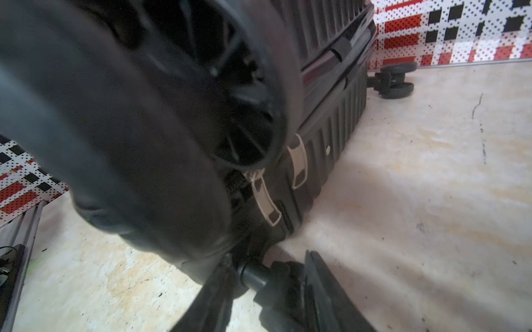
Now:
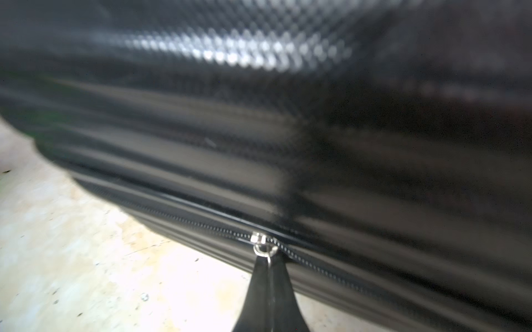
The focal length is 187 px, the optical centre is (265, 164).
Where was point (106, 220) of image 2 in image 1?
[103, 271]
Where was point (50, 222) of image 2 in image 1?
[64, 281]
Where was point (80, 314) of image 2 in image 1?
out of view
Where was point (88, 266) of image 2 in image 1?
[80, 315]
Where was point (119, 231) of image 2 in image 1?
[109, 278]
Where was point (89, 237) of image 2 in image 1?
[87, 288]
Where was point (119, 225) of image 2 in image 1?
[110, 273]
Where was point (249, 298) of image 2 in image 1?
moved
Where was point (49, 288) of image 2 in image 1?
out of view
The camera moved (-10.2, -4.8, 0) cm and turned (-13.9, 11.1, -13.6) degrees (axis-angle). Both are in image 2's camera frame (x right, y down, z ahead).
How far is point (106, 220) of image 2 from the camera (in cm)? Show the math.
Match in image 1: (103, 271)
Lens distortion: small, but non-square pixels can throw off triangulation
Estimated depth ≈ 23.2 cm
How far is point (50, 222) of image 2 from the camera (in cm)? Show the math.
Match in image 1: (64, 281)
Lens distortion: small, but non-square pixels can throw off triangulation
Estimated depth ≈ 23.3 cm
